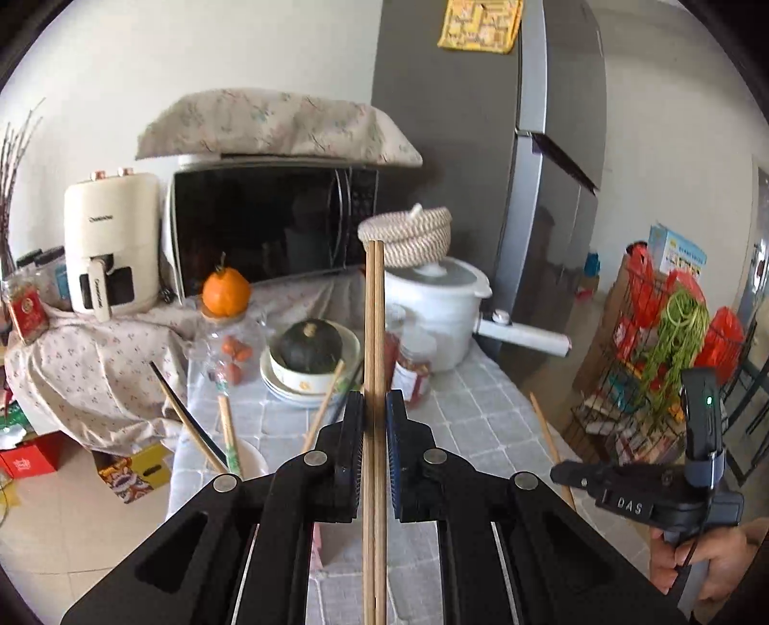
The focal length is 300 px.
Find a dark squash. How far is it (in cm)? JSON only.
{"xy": [311, 345], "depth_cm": 43.6}
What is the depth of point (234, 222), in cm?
48.8
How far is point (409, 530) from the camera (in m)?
0.285
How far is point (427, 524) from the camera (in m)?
0.292
